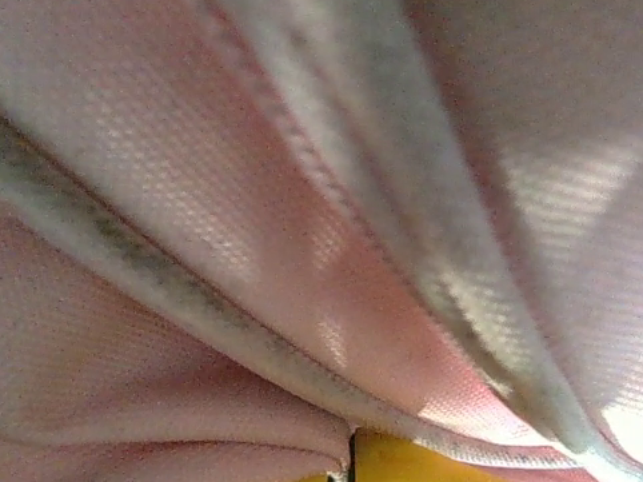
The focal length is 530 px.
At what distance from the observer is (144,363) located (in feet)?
0.240

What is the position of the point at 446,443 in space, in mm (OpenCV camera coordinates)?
(21, 34, 85)

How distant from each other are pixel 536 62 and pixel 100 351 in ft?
0.211

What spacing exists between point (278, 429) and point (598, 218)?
0.051 m

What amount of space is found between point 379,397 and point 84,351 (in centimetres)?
4.3

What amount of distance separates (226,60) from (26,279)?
3.8 centimetres

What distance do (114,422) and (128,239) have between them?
0.026 metres

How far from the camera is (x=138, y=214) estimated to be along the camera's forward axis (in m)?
0.063

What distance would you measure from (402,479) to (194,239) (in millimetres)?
43

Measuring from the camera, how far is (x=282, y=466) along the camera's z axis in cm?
7.0

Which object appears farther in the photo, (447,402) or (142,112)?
(447,402)

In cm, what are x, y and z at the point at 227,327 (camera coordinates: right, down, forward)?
(-1.3, 1.2, 7.1)

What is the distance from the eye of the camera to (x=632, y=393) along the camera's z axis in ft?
0.264

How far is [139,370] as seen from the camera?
73mm

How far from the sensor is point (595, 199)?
61mm

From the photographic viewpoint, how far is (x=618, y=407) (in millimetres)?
82

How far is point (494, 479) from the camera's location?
69 mm

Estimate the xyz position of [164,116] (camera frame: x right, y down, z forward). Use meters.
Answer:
(-0.017, -0.013, 0.058)

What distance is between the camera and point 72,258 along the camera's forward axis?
67 millimetres
